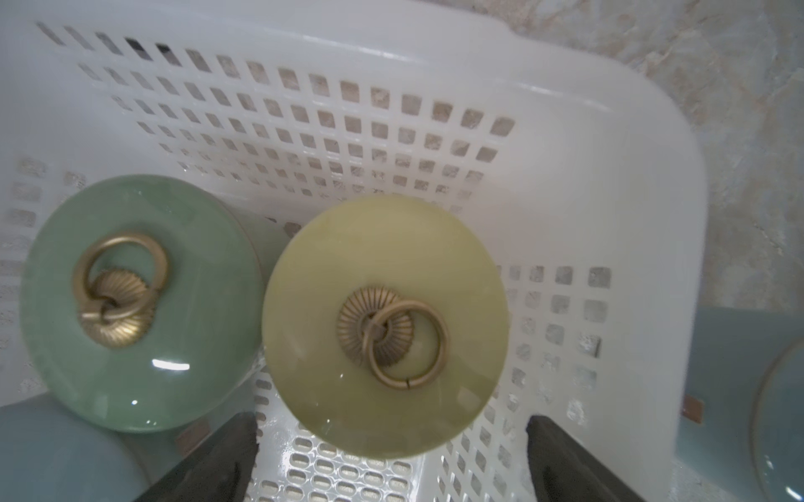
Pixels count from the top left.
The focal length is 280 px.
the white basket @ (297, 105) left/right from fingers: left by 3.7 centimetres
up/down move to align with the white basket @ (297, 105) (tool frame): up by 9.0 centimetres
